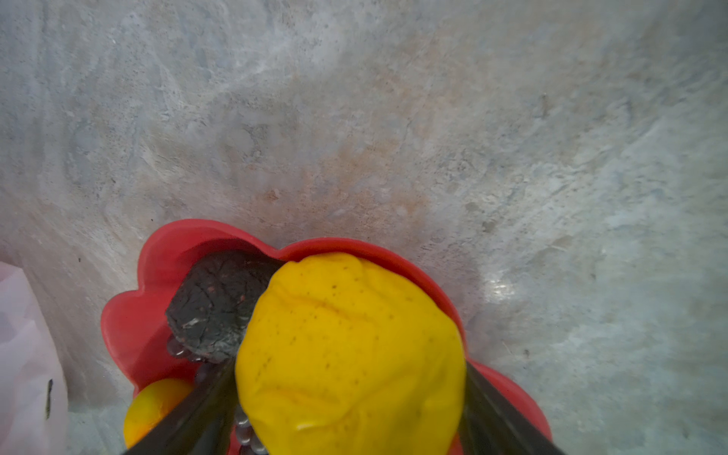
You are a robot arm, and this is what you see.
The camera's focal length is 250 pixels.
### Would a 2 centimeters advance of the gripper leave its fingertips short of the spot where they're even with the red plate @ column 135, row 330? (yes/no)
yes

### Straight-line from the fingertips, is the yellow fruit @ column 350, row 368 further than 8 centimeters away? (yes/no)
no

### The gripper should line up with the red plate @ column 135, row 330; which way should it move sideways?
left

